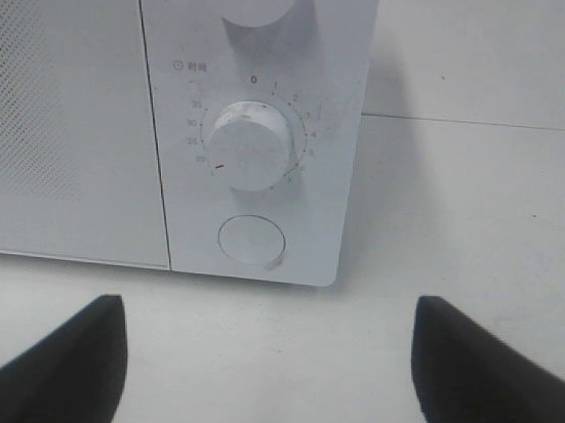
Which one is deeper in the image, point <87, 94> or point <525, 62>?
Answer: Point <525, 62>.
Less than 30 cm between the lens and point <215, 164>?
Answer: Yes.
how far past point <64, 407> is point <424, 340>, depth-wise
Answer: 3 cm.
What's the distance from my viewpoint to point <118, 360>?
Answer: 11 cm.
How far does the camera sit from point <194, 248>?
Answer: 28 cm.
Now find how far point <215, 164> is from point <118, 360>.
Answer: 12 cm.
